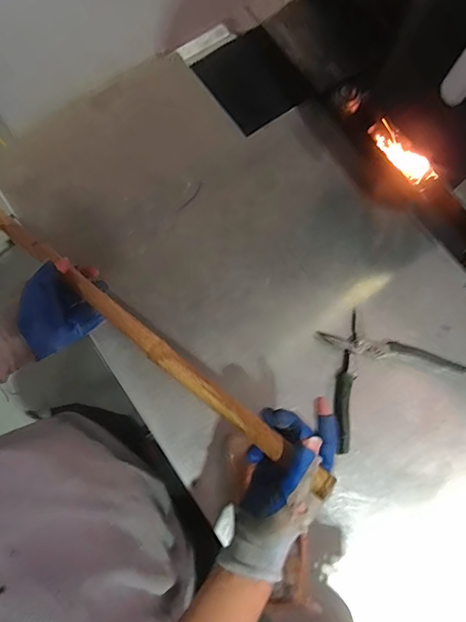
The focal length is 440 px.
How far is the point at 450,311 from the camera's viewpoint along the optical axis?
2.119 feet

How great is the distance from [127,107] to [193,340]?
39.5cm

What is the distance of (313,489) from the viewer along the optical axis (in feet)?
1.386

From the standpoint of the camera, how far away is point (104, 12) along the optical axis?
1483 mm

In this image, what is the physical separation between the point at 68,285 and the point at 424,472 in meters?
0.531

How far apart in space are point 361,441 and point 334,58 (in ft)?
2.086

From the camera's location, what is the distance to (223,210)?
0.683 metres

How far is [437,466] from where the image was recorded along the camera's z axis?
0.604 m

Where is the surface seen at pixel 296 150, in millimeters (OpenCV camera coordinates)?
(101, -258, 712)

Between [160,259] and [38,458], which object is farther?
[160,259]

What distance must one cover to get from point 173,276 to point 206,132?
23.7 cm

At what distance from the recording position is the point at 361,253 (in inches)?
26.39

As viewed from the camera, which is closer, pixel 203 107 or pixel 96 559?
pixel 96 559

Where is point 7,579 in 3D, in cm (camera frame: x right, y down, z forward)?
(-13.3, 15.8, 25.0)

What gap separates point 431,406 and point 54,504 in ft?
1.645

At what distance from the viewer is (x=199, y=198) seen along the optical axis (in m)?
0.682

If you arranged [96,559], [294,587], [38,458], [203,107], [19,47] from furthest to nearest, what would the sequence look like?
[19,47]
[203,107]
[294,587]
[38,458]
[96,559]

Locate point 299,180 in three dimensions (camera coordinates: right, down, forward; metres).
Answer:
(0.105, -0.208, 0.703)

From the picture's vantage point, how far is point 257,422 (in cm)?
45.2

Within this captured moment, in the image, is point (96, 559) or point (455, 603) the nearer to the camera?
point (96, 559)

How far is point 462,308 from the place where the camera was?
0.645 metres

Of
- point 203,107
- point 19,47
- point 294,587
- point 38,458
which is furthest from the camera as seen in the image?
point 19,47

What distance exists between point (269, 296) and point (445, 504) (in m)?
0.364
